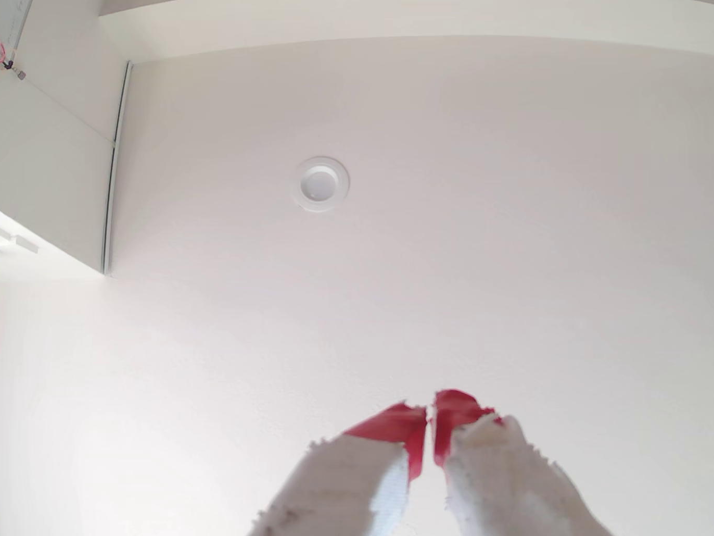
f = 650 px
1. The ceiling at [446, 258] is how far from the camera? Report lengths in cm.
Roughly 79.7 cm.
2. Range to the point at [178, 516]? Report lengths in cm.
76.5 cm or so.
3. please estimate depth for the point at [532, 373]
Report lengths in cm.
75.7 cm.
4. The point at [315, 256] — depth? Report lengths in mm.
Around 816 mm.
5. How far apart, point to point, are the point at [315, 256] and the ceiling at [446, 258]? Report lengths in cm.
Around 16.5 cm.
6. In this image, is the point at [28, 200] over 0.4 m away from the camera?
Yes.
